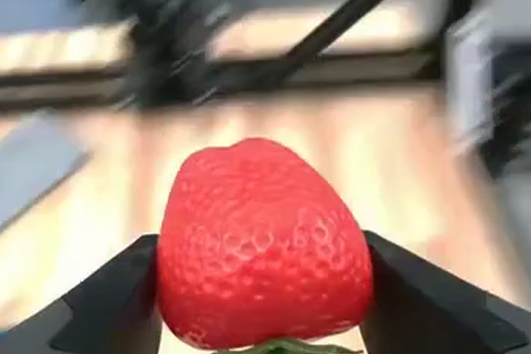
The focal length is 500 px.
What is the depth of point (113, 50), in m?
0.767
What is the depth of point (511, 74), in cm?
63.7
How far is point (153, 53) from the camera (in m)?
0.628
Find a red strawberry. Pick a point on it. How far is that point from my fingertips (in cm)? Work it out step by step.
Where the fingertips would meet: at (256, 256), depth ≈ 11.0 cm
Red strawberry: at (262, 245), depth ≈ 8.7 cm
Ahead = object depth - fingertip depth = 8.7 - 11.0 = -2.3 cm
Right of the fingertips ≈ -0.1 cm
Down from the fingertips ≈ -0.6 cm
Total distance = √(ahead² + right² + down²) = √((-2.3)² + (-0.1)² + (-0.6)²) = 2.4 cm
